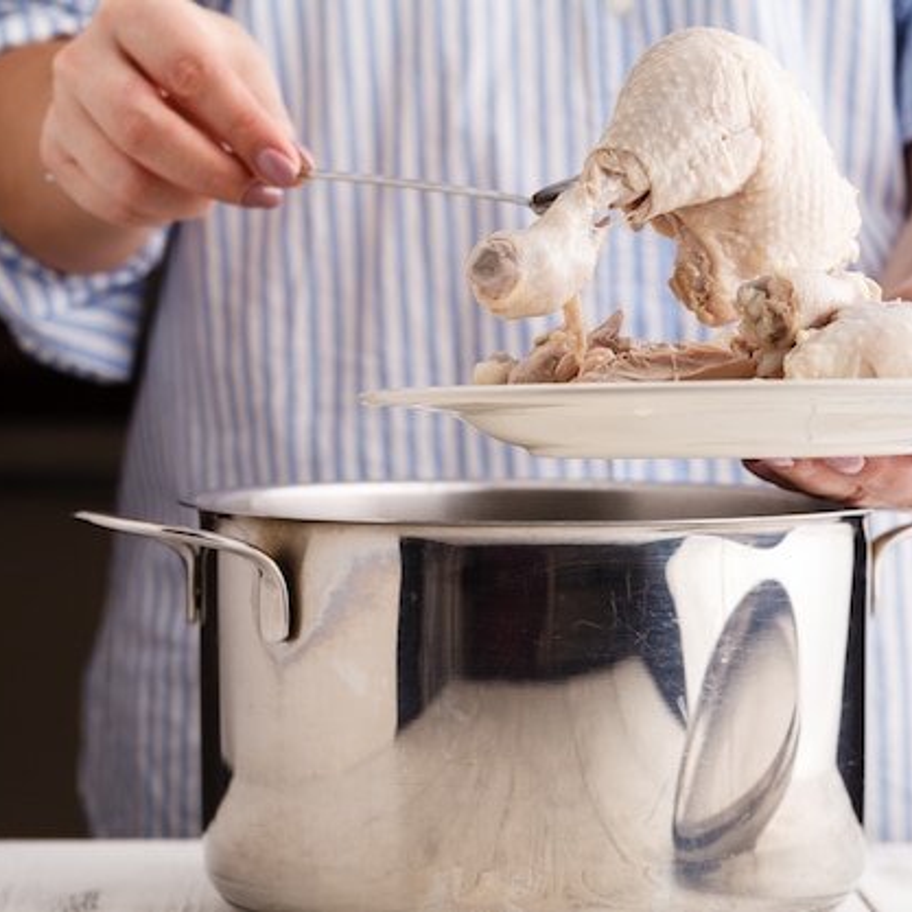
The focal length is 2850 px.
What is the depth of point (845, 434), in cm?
94.2
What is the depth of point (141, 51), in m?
1.10
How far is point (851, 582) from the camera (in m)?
0.98
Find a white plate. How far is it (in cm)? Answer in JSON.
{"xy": [735, 414], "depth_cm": 90.8}
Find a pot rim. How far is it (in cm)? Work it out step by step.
Location: (517, 506)
Edge pixels: (182, 499), (864, 512)
Apparent span = √((864 − 182)² + (512 − 499)²) = 682 px
Real span ≈ 25.9 cm
Distance from the camera = focal length × real span ÷ apparent span = 2850 × 25.9 ÷ 682 = 108.2 cm
